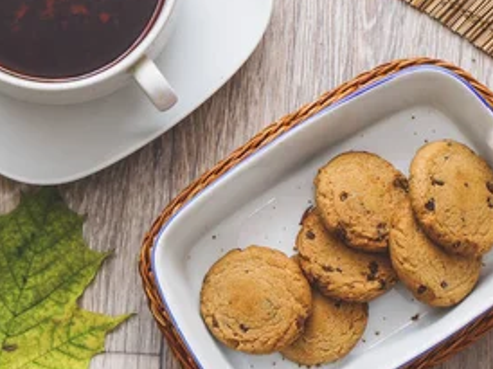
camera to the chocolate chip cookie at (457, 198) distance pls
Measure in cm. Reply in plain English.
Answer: I'd say 70.6 centimetres.
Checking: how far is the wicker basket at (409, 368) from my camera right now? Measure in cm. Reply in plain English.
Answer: 71.4 centimetres or so.
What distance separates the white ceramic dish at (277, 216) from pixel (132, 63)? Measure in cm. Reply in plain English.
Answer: It comes to 11.5 centimetres.
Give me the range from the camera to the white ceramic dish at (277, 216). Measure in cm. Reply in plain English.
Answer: It's roughly 74.1 centimetres from the lens.
